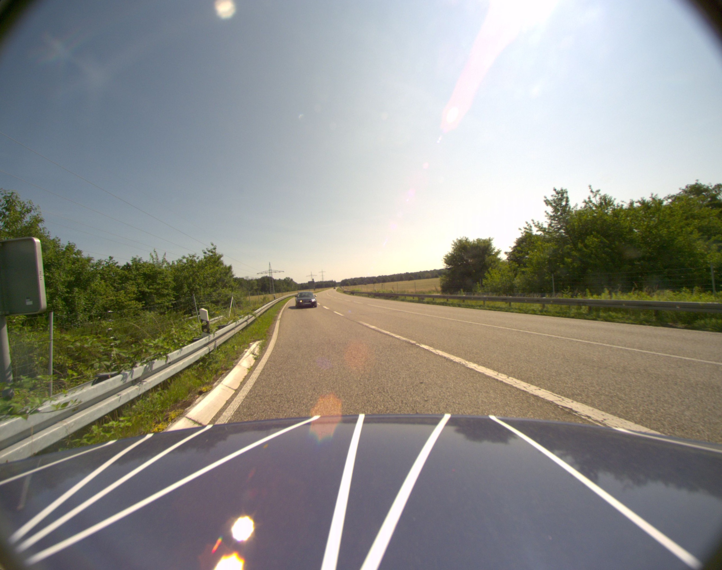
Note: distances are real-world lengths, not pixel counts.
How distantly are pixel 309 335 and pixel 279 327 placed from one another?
276 centimetres

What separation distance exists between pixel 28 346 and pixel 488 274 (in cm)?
3198

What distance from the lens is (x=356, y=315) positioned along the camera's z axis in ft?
52.7

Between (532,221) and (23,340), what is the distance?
2896cm

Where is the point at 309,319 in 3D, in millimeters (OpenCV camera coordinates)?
(-3020, 1766, 14347)

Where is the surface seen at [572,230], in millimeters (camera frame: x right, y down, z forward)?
(15854, -4331, 19096)

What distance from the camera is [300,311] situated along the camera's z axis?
19496 millimetres

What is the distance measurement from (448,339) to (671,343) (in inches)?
224

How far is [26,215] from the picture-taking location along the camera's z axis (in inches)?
333

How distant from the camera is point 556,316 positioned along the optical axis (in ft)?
37.6

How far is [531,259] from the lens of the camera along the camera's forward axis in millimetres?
19000

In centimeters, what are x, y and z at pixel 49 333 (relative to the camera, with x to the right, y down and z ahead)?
(-860, 127, 696)

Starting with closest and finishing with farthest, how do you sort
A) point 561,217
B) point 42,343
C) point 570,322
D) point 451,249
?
point 42,343 < point 570,322 < point 561,217 < point 451,249

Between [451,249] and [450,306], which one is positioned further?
[451,249]

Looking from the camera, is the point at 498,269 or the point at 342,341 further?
the point at 498,269

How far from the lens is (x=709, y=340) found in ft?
23.2

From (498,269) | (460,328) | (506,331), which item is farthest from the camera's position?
(498,269)

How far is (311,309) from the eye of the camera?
21017 millimetres

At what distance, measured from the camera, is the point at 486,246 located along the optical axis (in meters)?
29.2

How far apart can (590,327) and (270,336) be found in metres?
11.8

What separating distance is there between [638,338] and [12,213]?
1962 centimetres

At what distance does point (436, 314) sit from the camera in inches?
605

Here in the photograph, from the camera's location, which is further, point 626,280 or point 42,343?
point 626,280
